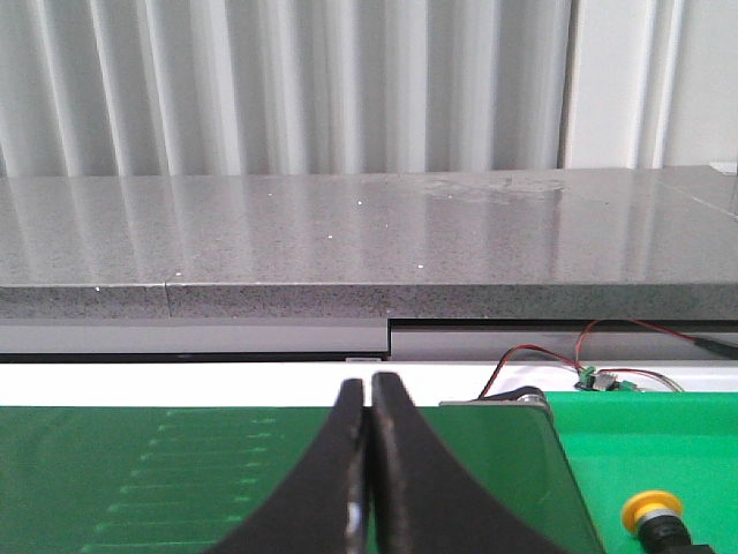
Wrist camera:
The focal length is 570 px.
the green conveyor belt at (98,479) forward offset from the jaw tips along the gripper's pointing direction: 181 mm
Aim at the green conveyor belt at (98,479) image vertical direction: Down
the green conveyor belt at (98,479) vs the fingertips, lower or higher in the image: Lower
